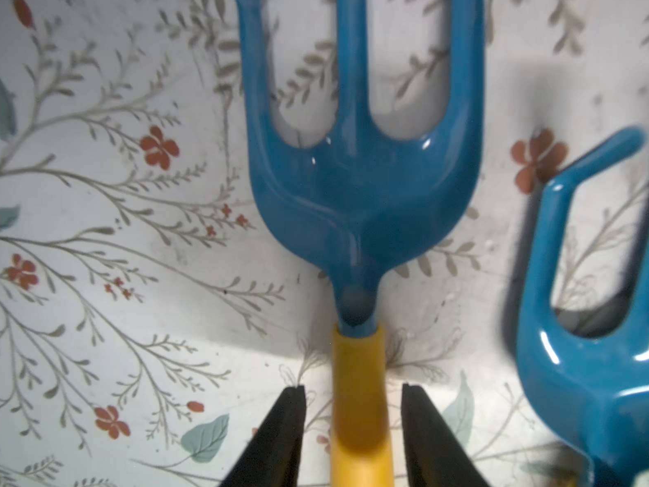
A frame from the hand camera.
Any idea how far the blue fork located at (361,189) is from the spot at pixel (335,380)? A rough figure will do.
6 centimetres
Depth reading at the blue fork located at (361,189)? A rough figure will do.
9 centimetres
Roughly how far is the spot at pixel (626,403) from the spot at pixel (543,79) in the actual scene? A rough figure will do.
10 centimetres
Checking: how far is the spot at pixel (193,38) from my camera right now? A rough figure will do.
10 centimetres
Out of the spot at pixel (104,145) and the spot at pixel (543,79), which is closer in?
the spot at pixel (543,79)
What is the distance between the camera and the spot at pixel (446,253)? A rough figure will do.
9 centimetres
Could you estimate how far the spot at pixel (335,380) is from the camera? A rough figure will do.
10 centimetres
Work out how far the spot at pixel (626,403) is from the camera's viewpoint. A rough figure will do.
8 centimetres
